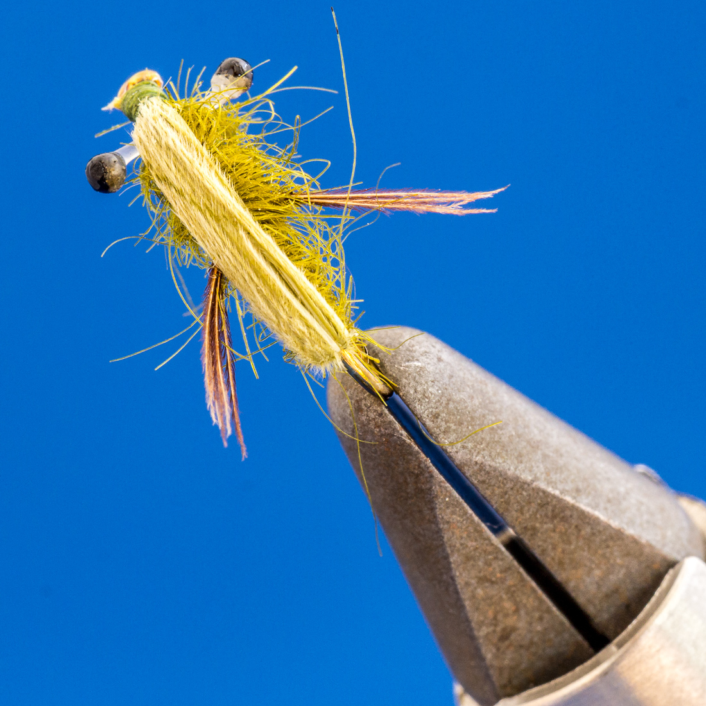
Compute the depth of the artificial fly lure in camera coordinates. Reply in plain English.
Looks like 3.1 cm.
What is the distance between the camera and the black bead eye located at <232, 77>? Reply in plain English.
Roughly 3.3 cm from the viewpoint.
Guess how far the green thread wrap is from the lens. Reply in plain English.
Approximately 3.2 cm.
